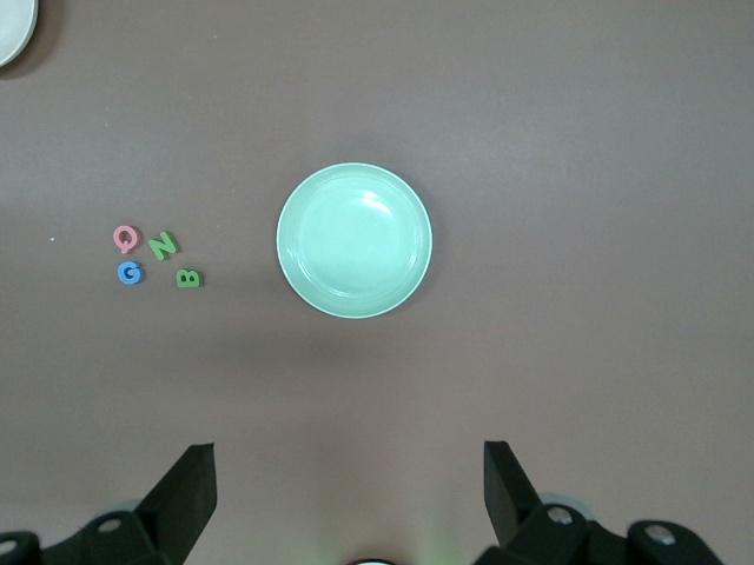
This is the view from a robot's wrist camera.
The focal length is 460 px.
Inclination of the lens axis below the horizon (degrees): 80°
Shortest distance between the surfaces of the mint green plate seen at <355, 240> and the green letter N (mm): 142 millimetres
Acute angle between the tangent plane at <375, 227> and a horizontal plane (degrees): 1°
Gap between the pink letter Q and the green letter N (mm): 14 millimetres
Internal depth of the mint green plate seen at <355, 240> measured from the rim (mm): 21 millimetres
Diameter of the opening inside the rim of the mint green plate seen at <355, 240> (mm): 186 millimetres
